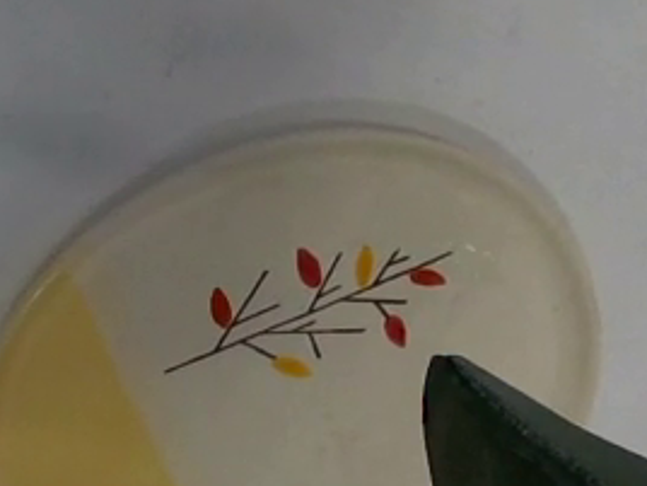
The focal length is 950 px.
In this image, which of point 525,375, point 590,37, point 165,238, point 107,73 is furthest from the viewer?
point 525,375

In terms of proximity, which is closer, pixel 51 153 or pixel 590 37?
pixel 51 153

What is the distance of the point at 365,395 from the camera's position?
30.6 centimetres

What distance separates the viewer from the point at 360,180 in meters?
0.27

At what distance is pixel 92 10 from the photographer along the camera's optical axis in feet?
0.74

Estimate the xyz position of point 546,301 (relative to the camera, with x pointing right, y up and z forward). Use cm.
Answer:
(7.2, -1.9, 31.9)

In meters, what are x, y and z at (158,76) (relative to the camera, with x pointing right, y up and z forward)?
(-0.043, 0.043, 0.240)

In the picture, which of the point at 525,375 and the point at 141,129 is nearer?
the point at 141,129

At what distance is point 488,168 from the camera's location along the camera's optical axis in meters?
0.29

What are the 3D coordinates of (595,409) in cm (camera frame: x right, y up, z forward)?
(9.7, -6.0, 35.4)

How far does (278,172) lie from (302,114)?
1.7 cm

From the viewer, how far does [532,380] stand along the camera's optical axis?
328 millimetres

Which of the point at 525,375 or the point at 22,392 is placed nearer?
the point at 22,392

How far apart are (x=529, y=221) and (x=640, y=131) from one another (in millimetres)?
44

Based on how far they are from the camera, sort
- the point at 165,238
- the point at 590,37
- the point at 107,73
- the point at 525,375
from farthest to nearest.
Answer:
the point at 525,375
the point at 590,37
the point at 165,238
the point at 107,73

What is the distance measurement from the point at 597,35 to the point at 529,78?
2.3 centimetres

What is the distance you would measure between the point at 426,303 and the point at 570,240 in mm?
54

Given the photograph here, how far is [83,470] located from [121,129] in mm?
106

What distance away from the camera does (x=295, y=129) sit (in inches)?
10.27

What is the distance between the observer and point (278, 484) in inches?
12.24

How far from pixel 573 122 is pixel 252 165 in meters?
0.10

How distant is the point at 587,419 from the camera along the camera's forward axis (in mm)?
349

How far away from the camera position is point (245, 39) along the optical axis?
9.64 inches
